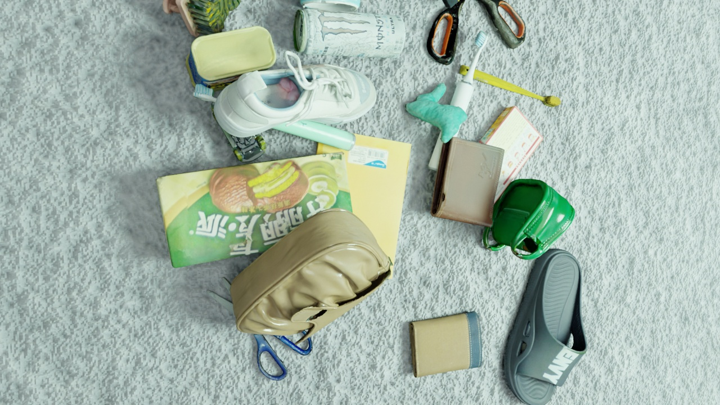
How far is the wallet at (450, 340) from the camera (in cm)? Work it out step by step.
Edge pixels: (411, 350), (481, 338)
Physical size ≈ 11.0 cm
Size in the image = √((481 − 411)² + (350 − 338)²) = 71 px
Focal length ≈ 520 px
Depth = focal length × physical size ÷ size in the image = 520 × 11.0 ÷ 71 = 80.6 cm
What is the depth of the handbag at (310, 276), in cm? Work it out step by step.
Edge pixels: (240, 331), (370, 232)
Physical size ≈ 20.6 cm
Size in the image = √((370 − 240)² + (331 − 232)²) = 163 px
Depth = focal length × physical size ÷ size in the image = 520 × 20.6 ÷ 163 = 65.7 cm
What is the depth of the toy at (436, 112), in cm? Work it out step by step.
Edge pixels: (418, 95), (451, 139)
Physical size ≈ 7.9 cm
Size in the image = √((451 − 418)² + (139 − 95)²) = 55 px
Depth = focal length × physical size ÷ size in the image = 520 × 7.9 ÷ 55 = 74.7 cm
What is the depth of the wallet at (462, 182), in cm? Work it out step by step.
Edge pixels: (474, 141), (460, 222)
Physical size ≈ 12.2 cm
Size in the image = √((474 − 460)² + (222 − 141)²) = 82 px
Depth = focal length × physical size ÷ size in the image = 520 × 12.2 ÷ 82 = 77.4 cm
